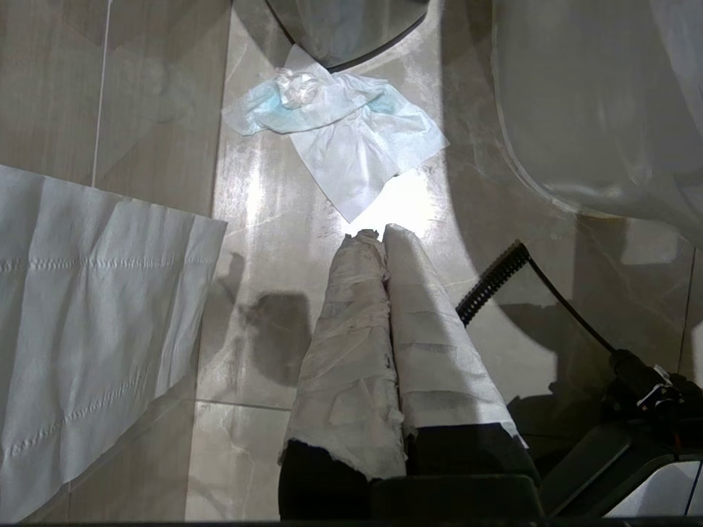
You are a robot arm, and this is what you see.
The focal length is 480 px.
Distance from camera to the crumpled tissue at [333, 132] minus distance to the white paper sheet at [10, 307]: what is it?
A) 29.4 cm
B) 46.2 cm
C) 72.5 cm
B
The spot at pixel [687, 370] farther than the spot at pixel [9, 129] by?
A) 23.3 cm
B) 35.6 cm
B
How much is the distance from the crumpled tissue at [333, 132] to the white paper sheet at [10, 307]?
A) 49.7 cm
B) 32.5 cm
C) 21.3 cm
D) 13.9 cm
A
Out of the spot at pixel [162, 187] and the spot at pixel [427, 204], which is closer in?
A) the spot at pixel [427, 204]
B) the spot at pixel [162, 187]
B
From this vantage point, how far off is the spot at pixel [215, 155]?
A) 30.3 cm
B) 57.9 cm
C) 15.8 cm
B
What's the depth of the spot at pixel [598, 284] in this frame?
A) 58.8 cm
B) 31.7 cm
A
